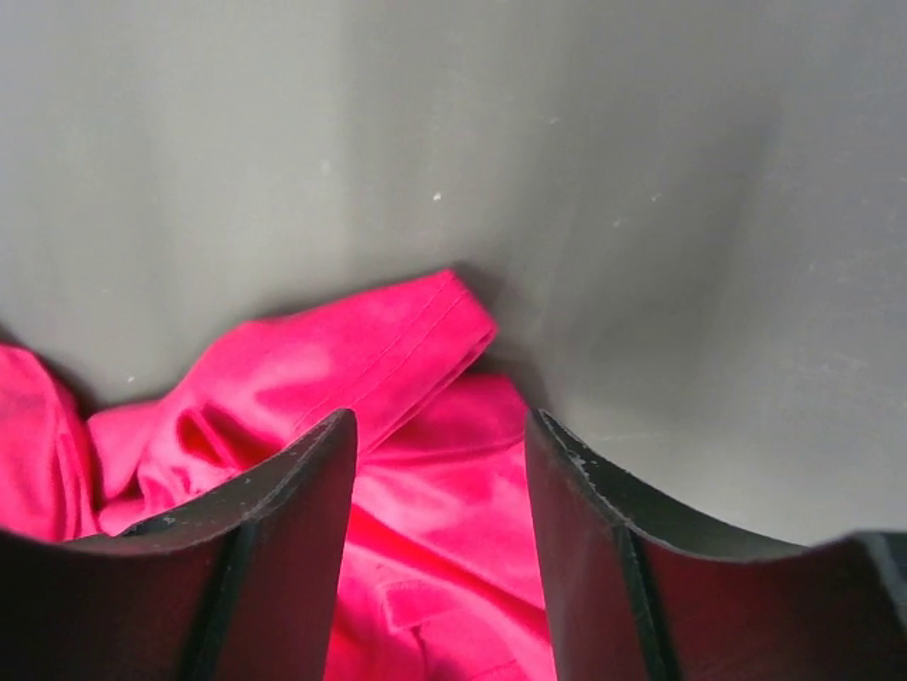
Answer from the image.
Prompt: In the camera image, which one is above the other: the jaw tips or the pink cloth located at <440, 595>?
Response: The jaw tips.

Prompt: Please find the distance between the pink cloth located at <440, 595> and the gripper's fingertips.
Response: About 9.2 centimetres.

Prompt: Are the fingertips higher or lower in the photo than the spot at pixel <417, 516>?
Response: Higher.

